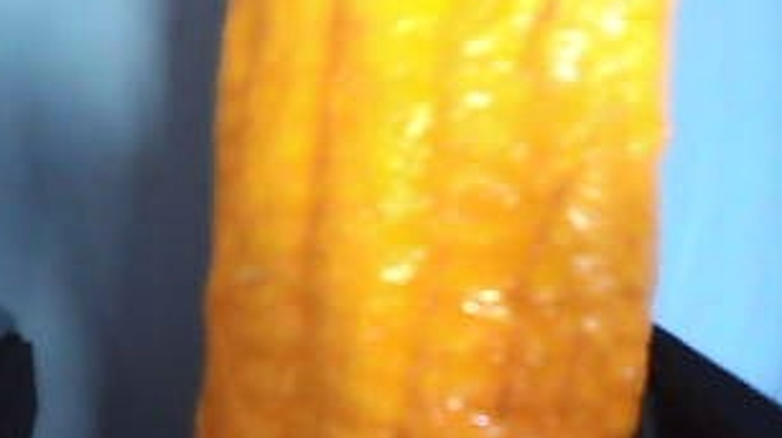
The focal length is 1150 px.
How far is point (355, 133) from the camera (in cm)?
10.5
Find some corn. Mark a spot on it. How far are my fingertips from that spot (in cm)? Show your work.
Where the fingertips would meet: at (344, 360), depth ≈ 12.3 cm
Corn: at (431, 238), depth ≈ 10.4 cm
Forward = object depth − fingertip depth = 10.4 − 12.3 = -1.9 cm
Right of the fingertips ≈ 0.8 cm
Down from the fingertips ≈ -1.6 cm
Total distance = √(forward² + right² + down²) = √((-1.9)² + 0.8² + (-1.6)²) = 2.6 cm
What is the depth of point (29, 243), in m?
0.139
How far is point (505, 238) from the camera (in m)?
0.106
